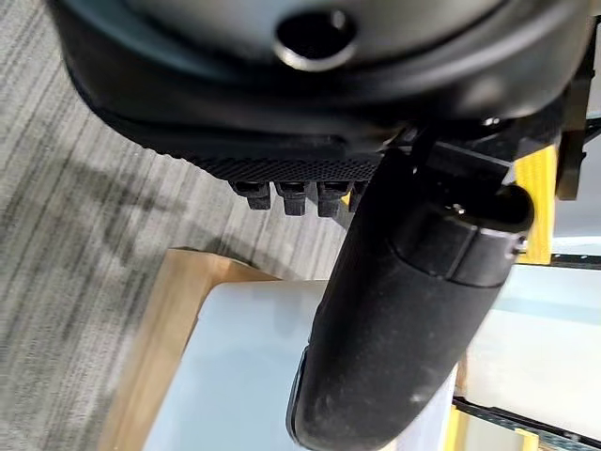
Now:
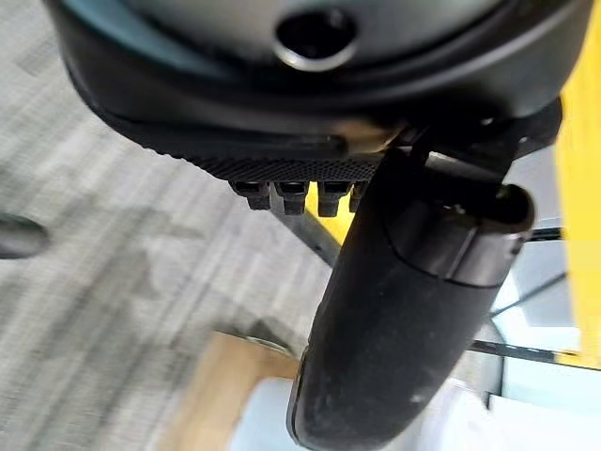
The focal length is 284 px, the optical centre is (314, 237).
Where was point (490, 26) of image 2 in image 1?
on the gripper
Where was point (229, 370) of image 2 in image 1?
[185, 282]
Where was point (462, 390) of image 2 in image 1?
hidden
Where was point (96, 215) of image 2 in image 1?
[7, 127]
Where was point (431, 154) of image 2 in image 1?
on the gripper
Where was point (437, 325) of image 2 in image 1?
on the gripper
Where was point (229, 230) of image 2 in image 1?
hidden
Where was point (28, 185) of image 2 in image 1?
out of view
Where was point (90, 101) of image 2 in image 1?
on the gripper
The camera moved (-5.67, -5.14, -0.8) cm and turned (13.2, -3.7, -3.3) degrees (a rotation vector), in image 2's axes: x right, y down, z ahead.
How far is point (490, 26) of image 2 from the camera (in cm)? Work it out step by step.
In image 1: it moves with the camera, so can't triangulate
Estimated depth ≈ 4.2 cm
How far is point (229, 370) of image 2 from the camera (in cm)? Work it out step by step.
In image 1: (185, 282)
Lens distortion: small
Without the rotation = (185, 282) rotated by (-13.2, 3.7, 3.3) degrees = (195, 343)
Shift in x = 195 - 229 = -34 px
Pixels from centre = 195 - 314 = -119 px
Depth = (focal length * move right - pixels from centre * move ahead) / shift = (284 * (-5.67) - (-119) * (-0.8)) / (-34) = (-1610.28 - 95.2) / (-34) = -1705.48 / (-34) = 50.2 cm
